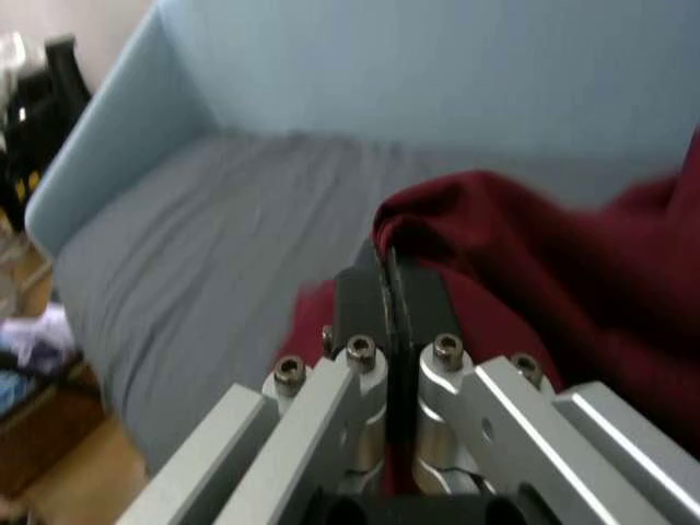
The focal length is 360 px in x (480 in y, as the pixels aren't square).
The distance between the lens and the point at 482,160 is 0.59 m.
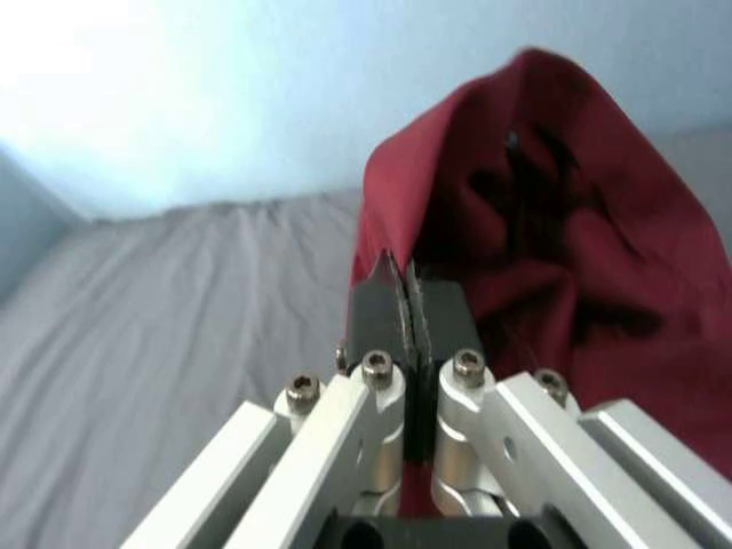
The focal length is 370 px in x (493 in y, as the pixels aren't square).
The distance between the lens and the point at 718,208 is 0.33 m.
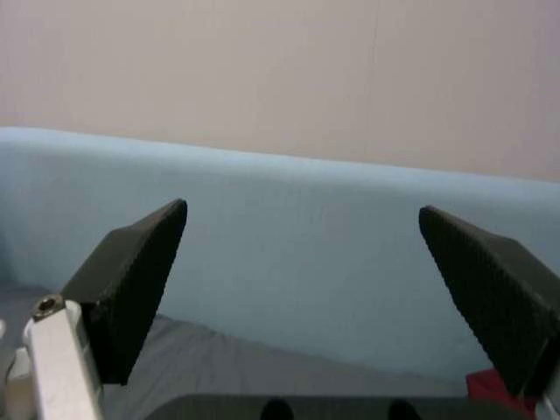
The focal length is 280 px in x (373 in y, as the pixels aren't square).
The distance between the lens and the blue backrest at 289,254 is 0.41 m.
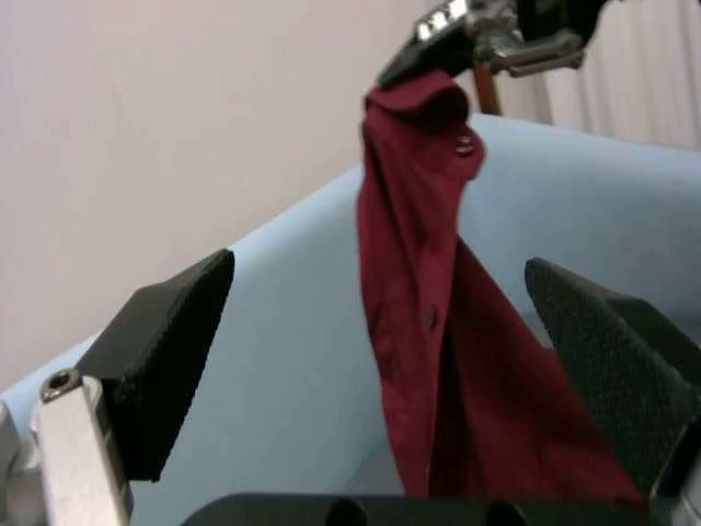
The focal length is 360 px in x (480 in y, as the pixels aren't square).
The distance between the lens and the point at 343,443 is 0.67 m.
